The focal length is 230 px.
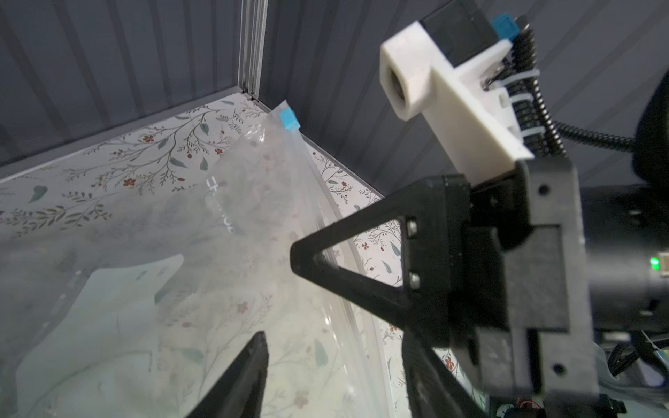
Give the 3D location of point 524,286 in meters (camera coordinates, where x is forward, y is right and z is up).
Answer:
(0.067, 0.055, -0.021)

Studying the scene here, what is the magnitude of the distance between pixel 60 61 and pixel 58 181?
0.149 meters

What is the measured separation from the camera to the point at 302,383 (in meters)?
0.291

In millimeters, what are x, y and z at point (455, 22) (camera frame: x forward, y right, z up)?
(106, 54, 79)

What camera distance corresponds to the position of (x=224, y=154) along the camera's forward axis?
1.422 ft

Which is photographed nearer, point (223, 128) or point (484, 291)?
point (484, 291)

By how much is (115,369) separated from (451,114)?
0.368 metres

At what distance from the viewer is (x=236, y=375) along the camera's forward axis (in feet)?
0.227

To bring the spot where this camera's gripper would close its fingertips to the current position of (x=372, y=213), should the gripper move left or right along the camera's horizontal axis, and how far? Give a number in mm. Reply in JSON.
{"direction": "right", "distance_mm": 19}

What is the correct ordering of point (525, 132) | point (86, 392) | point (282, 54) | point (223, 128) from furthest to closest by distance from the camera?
point (282, 54) > point (223, 128) > point (86, 392) > point (525, 132)

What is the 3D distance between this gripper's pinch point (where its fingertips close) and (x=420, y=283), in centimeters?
4.3

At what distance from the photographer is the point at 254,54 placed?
1.836 feet

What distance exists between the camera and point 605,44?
11.95 inches

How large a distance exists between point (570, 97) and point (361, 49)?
0.341 meters

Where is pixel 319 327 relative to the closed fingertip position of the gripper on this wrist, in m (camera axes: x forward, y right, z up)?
(0.240, -0.021, -0.107)

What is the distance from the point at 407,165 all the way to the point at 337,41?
10.98 inches

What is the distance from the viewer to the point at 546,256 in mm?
66

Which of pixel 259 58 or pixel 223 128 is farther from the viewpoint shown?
pixel 259 58

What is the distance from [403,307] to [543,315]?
1.91 inches

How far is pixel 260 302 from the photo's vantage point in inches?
12.82

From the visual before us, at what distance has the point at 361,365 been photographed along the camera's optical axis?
327 mm

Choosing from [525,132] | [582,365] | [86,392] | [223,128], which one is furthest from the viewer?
[223,128]

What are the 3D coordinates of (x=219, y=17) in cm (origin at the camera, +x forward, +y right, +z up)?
(46.3, -22.7, 35.3)

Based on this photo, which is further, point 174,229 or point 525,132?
point 174,229

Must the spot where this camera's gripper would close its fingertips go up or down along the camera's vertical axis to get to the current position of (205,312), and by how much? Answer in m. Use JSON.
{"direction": "down", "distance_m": 0.072}

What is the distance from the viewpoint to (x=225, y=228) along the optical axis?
366 mm

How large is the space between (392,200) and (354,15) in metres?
0.452
